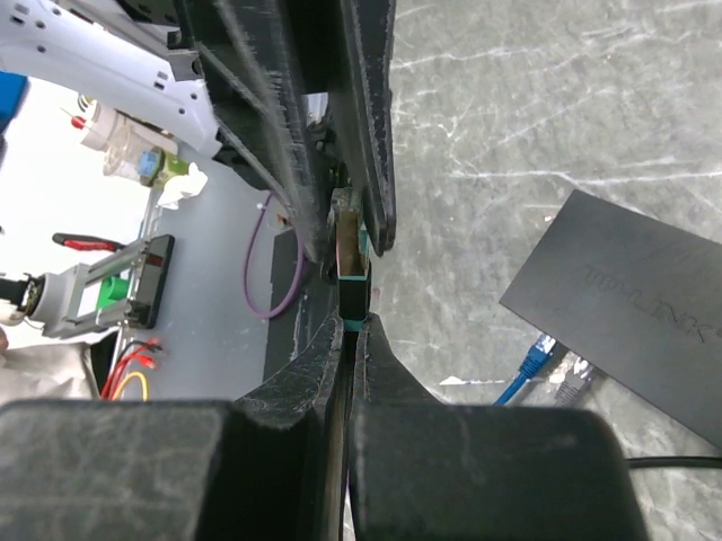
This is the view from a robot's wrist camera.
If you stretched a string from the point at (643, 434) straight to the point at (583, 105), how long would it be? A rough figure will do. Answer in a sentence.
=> The 3D distance between the point at (643, 434) and the point at (583, 105) comes to 25 centimeters.
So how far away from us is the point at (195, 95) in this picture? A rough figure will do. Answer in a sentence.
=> The z-distance from the camera to the point at (195, 95) is 41 centimeters.
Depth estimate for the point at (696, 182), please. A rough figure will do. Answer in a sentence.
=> As far as I can tell, the point at (696, 182) is 29 centimeters from the camera.
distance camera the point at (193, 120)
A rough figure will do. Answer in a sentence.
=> Relative to the camera, the point at (193, 120) sits at a depth of 41 centimeters.
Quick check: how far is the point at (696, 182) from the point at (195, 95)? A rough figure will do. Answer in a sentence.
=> distance from the point at (696, 182) to the point at (195, 95) is roughly 41 centimeters
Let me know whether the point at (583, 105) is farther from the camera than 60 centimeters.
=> No
